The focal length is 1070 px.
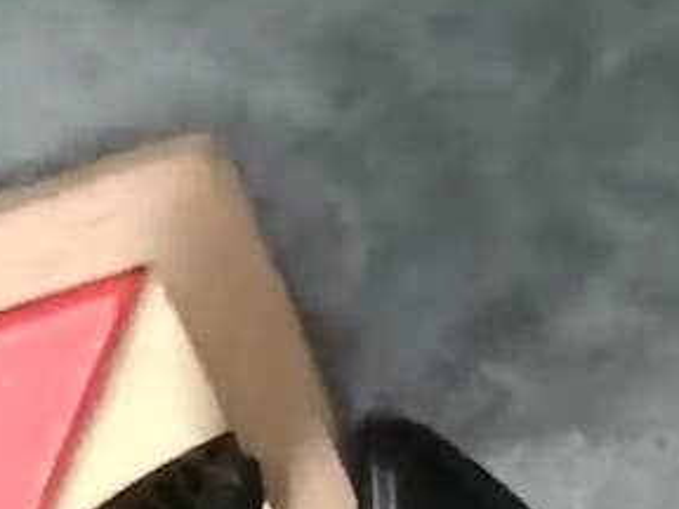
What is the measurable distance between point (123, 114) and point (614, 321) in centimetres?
5.3

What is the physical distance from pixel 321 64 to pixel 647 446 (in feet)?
0.18

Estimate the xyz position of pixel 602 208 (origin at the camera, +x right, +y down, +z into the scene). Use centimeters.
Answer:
(2.5, -0.4, 10.3)

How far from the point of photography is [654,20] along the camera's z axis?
0.310 feet

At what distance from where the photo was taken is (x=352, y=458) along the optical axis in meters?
0.12

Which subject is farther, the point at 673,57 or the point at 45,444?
the point at 45,444

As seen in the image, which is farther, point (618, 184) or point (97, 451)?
point (97, 451)

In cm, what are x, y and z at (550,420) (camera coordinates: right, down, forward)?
(2.3, 1.8, 11.5)

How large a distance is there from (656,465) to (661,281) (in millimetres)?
23

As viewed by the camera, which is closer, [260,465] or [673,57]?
[673,57]

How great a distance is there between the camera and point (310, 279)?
11.1 centimetres

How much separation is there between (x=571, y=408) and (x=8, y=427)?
6.3 centimetres

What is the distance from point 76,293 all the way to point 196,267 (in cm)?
1.4

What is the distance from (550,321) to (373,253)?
0.02 meters

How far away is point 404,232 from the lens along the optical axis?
106mm

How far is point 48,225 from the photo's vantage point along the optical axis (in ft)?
0.35

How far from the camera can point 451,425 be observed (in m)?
0.12

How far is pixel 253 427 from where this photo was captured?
0.12 metres

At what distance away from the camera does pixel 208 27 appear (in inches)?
3.86

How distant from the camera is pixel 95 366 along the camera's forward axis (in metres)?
0.12

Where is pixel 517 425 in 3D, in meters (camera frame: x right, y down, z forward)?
(0.019, 0.019, 0.116)
